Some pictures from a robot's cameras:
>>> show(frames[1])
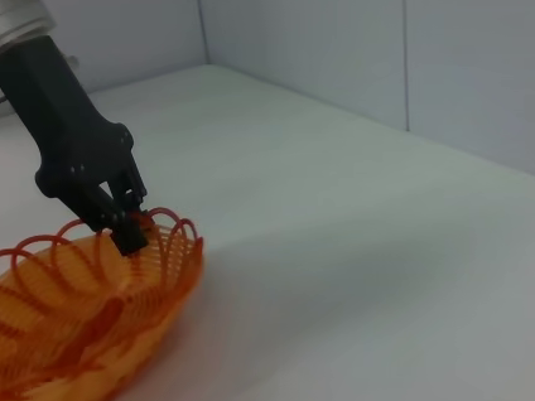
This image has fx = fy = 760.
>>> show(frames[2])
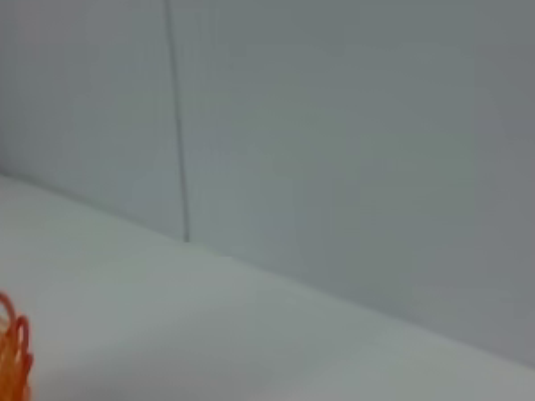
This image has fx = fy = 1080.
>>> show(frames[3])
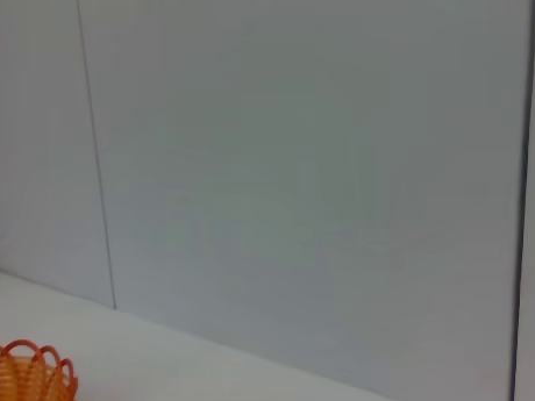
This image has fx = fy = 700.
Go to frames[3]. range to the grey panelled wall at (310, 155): 20 inches.
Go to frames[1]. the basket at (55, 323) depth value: 18 inches.
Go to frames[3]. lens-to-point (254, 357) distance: 24 inches.
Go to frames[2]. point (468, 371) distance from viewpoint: 22 inches.
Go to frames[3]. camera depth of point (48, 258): 30 inches.
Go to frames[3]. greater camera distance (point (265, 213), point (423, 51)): Point (265, 213).
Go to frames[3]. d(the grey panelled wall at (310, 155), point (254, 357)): 8 inches.
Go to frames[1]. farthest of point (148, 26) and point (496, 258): Point (148, 26).
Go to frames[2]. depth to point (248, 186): 27 inches.
